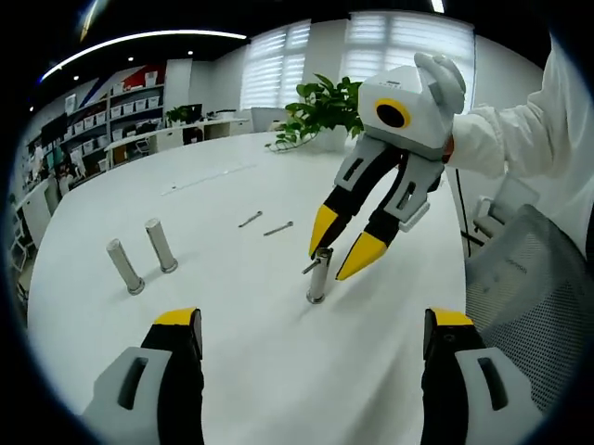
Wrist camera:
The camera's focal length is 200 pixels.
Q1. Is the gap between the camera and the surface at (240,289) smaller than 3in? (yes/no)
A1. No

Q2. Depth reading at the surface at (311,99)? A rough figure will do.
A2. It's roughly 30in from the lens.

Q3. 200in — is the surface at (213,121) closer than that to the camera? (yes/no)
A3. Yes

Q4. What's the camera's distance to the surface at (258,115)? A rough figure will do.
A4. Approximately 57in.

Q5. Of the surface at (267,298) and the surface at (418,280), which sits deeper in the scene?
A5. The surface at (418,280) is more distant.

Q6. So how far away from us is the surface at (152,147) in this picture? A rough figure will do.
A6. It's 83in away.

